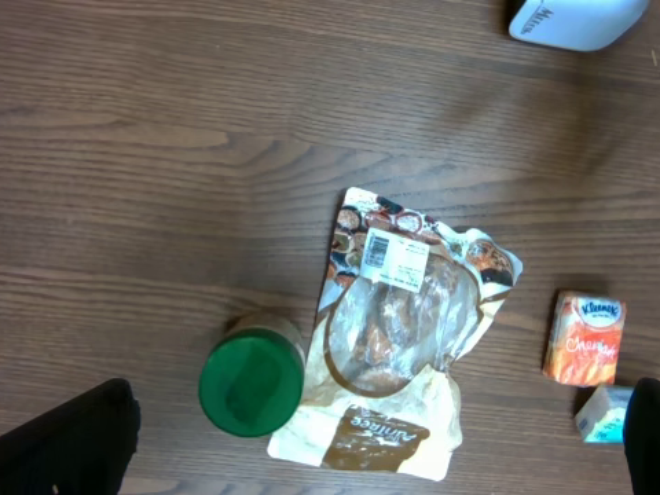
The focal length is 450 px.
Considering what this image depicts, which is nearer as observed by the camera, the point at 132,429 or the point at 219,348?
the point at 132,429

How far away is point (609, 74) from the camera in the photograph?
37.3 centimetres

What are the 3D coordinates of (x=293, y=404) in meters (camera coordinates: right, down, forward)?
(-0.023, 0.101, 0.287)

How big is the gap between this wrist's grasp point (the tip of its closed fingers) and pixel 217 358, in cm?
20.6

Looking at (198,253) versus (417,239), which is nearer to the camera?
(417,239)

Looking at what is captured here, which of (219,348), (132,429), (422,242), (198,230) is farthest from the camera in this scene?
(198,230)

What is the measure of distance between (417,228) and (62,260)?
10.96 inches

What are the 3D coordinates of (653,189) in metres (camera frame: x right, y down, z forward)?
(0.289, -0.052, 0.378)

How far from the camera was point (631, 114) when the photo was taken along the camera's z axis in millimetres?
375

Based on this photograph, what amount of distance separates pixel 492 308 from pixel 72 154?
354mm

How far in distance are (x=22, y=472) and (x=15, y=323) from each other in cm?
35.1

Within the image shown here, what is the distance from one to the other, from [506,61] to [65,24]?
35.4cm

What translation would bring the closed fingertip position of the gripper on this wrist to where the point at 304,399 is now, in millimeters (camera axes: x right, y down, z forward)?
(-25, 85, 255)

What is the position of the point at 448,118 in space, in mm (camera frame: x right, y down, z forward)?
(100, -108, 369)

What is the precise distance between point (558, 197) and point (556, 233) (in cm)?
3.1

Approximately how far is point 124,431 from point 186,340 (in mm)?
282

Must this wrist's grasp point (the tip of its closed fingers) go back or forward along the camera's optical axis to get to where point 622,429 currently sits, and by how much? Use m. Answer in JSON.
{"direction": "back", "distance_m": 0.021}

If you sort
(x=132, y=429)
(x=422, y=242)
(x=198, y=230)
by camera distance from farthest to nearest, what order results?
(x=198, y=230), (x=422, y=242), (x=132, y=429)

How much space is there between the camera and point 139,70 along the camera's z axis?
14.11 inches

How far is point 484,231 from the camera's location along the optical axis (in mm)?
374

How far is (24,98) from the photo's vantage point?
356mm

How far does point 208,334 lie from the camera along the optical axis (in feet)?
1.205

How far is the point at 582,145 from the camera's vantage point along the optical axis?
374 millimetres

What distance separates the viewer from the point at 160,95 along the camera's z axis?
36.0cm

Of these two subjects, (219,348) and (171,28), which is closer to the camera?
(219,348)

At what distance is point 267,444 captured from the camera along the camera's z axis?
373mm

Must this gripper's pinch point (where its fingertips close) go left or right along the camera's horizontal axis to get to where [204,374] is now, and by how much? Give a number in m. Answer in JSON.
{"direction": "left", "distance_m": 0.083}
